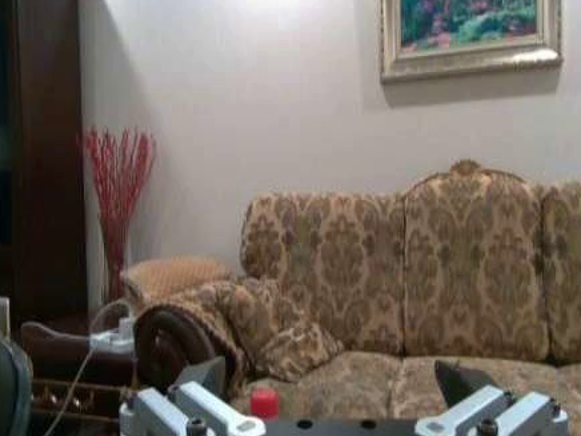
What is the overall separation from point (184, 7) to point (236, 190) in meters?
0.84

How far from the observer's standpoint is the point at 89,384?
1.64 metres

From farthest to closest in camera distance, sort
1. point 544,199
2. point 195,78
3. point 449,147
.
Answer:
point 195,78
point 449,147
point 544,199

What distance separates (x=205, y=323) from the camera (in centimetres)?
145.2

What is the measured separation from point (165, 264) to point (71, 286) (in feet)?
2.92

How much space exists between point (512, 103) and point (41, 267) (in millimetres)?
2470

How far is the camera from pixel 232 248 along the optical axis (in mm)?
2358

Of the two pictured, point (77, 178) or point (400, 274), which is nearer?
point (400, 274)

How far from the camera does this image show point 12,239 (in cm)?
229.6

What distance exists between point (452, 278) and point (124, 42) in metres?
2.08

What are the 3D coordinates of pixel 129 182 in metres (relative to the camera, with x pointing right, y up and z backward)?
(-0.900, 0.150, -2.452)

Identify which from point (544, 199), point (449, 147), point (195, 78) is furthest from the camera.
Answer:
point (195, 78)

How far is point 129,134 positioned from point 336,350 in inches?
63.59

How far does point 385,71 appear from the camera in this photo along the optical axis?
6.871 feet

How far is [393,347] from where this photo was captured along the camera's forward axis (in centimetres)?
172.2

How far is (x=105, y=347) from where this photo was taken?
5.427ft

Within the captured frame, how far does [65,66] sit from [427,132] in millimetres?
2043

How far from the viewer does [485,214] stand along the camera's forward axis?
5.587 ft

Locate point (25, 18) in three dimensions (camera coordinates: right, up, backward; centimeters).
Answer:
(-138.9, 78.6, -231.4)

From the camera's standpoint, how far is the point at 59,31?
8.247 feet

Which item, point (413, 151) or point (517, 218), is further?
point (413, 151)

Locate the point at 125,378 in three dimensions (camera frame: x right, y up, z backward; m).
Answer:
(-0.607, -0.442, -1.600)

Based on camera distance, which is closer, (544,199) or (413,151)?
(544,199)
